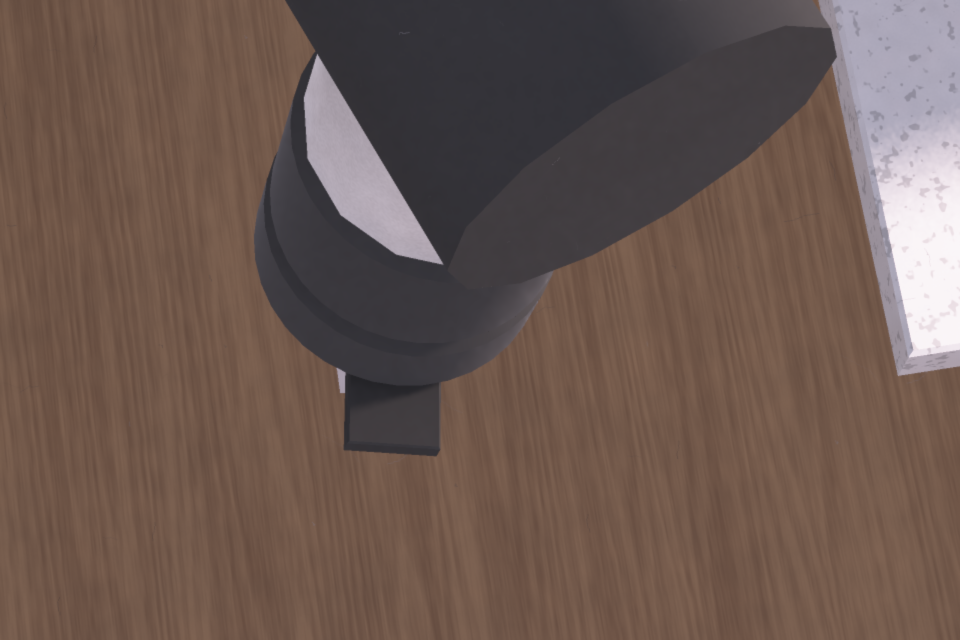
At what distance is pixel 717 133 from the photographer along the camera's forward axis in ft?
1.52

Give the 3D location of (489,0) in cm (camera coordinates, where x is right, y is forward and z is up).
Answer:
(0.2, 42.2, 5.5)

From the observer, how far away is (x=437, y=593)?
1710mm

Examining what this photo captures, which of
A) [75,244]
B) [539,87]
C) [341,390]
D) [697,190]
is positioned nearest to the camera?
[539,87]

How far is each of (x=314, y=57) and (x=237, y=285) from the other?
125.3 cm

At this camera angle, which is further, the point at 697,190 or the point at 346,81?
the point at 697,190

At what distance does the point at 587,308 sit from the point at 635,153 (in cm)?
132.2

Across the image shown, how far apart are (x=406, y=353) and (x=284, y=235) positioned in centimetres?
3.9

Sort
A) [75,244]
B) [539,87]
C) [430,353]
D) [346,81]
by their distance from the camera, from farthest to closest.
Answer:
[75,244] > [430,353] > [346,81] > [539,87]

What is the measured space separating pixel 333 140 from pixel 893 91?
18.64 inches

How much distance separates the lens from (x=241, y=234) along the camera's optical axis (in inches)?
70.33

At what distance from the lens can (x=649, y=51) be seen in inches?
16.36

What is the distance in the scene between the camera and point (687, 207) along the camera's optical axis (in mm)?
1787

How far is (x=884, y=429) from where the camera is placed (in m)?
1.74

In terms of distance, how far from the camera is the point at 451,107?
0.43m

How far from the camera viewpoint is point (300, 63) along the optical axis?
5.982ft

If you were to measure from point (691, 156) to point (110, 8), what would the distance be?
1422 mm

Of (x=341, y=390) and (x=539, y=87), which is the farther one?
(x=341, y=390)

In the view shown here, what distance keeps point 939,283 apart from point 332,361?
39.9 centimetres

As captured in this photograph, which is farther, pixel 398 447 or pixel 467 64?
pixel 398 447

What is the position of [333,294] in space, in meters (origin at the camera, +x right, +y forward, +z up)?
(-0.032, 0.542, 0.006)

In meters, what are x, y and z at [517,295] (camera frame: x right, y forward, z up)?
(0.008, 0.540, 0.005)

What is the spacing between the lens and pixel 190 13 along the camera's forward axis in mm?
1836
